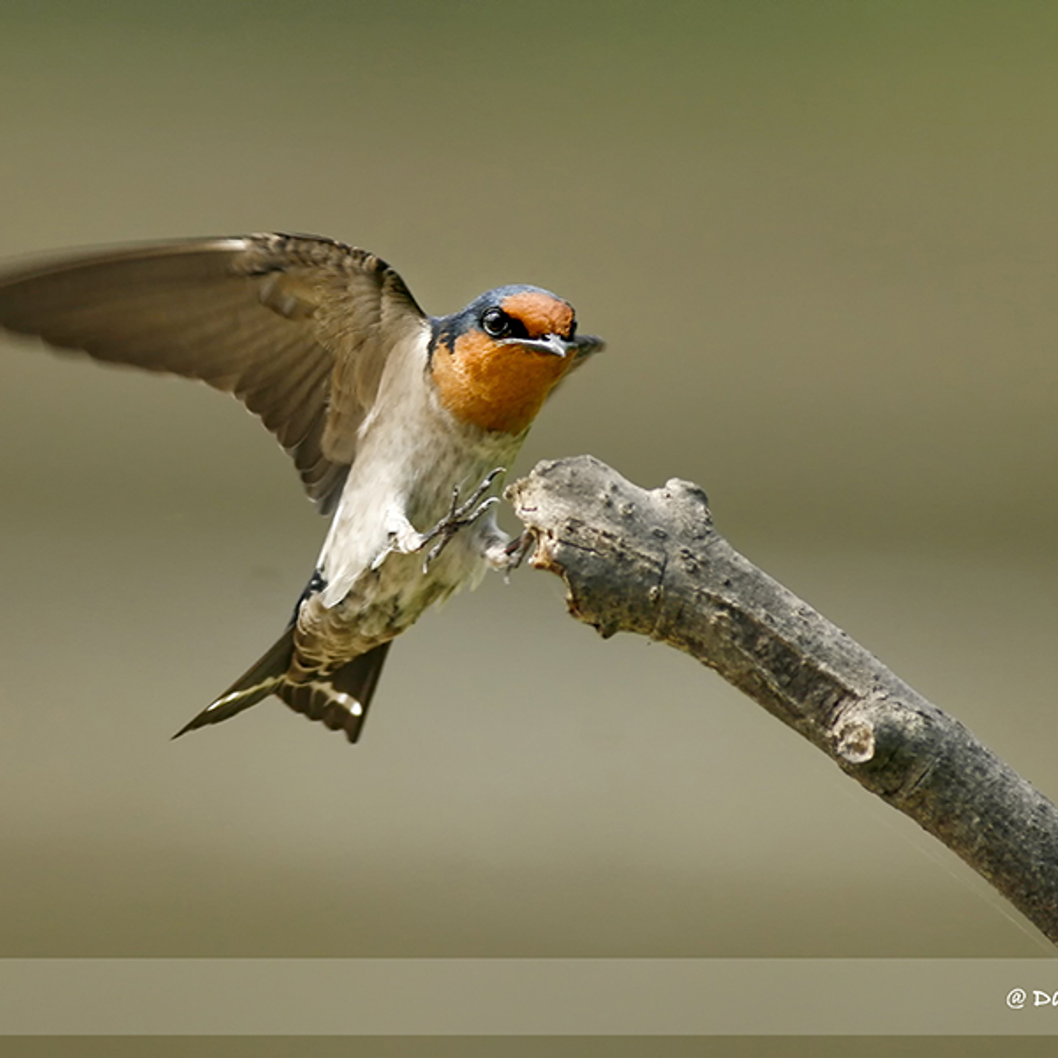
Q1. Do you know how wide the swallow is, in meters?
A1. About 0.120 meters.

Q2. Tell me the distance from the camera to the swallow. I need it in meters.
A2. About 0.479 meters.

